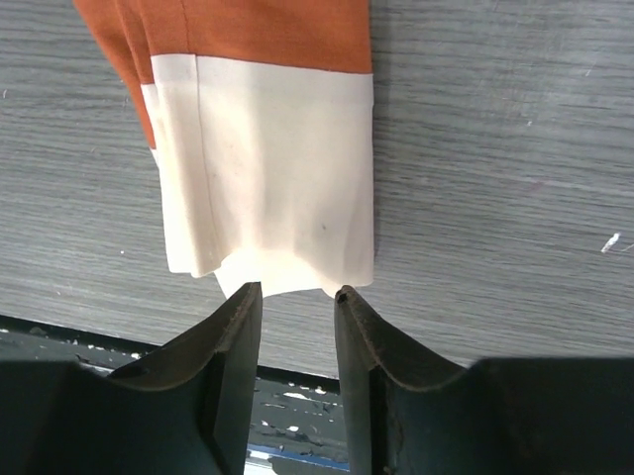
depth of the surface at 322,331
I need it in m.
0.195 meters
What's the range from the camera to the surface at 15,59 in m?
0.150 meters
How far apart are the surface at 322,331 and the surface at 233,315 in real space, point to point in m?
0.091 meters
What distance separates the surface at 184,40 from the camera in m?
0.121 meters
